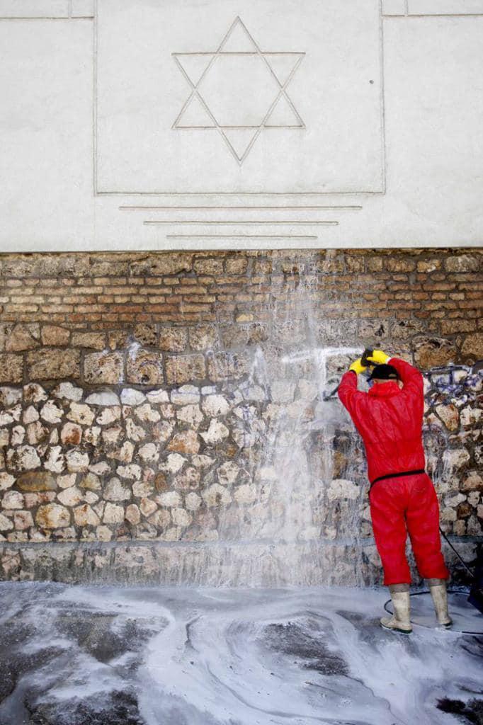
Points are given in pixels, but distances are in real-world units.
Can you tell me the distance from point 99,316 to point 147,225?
0.81 m

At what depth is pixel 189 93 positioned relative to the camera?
4.96m

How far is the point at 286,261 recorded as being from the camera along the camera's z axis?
4.89 metres

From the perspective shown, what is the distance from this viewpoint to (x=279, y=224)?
4.93m

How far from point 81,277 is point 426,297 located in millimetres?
2692

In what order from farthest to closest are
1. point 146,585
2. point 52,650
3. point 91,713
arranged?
1. point 146,585
2. point 52,650
3. point 91,713

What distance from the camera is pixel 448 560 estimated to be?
476 cm

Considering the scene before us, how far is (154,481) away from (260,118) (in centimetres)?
296

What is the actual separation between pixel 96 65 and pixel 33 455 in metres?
3.11

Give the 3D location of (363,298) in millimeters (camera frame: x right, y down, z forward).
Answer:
(946, -496, 4871)

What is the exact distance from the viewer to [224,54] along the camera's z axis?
495cm

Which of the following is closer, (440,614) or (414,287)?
(440,614)

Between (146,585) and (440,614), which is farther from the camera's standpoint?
(146,585)

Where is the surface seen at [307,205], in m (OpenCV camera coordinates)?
(0.52, -1.23, 4.95)

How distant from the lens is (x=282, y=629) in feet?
13.3

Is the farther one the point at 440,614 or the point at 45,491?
the point at 45,491

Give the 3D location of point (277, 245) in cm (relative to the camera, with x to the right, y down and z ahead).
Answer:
(28, -92, 492)

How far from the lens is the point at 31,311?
492cm

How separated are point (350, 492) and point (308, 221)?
6.98 ft

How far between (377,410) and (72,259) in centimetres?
263

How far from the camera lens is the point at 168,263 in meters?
4.89

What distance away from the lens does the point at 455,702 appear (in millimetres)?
3170

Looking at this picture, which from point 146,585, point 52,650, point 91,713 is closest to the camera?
point 91,713
